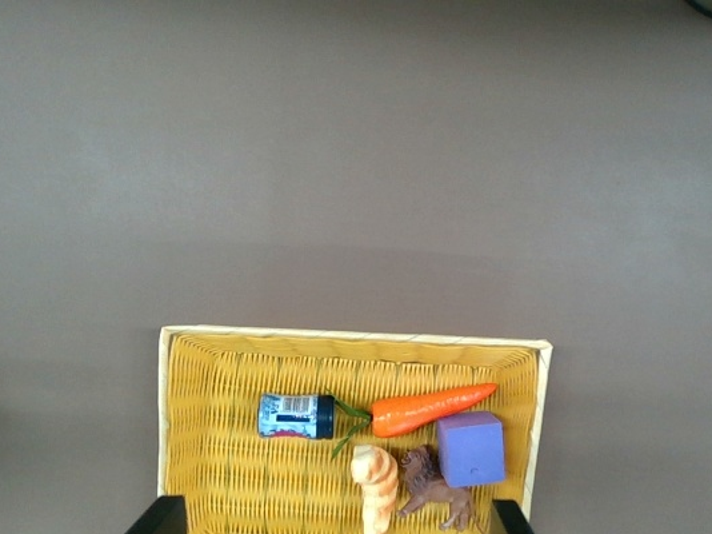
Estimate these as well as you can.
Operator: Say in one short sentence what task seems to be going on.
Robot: A gripper seems to be picking items from, or placing them into, a basket of assorted objects.
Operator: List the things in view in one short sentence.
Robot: A yellow wicker basket holds a small bottle with a dark cap, a carrot, a purple block, a brown lion figure and a bread-like twisted item, with dark gripper tips at the bottom edge.
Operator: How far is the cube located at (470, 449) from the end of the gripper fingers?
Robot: 38.4 centimetres
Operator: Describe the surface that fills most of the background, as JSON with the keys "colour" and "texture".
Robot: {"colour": "grey", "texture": "smooth"}
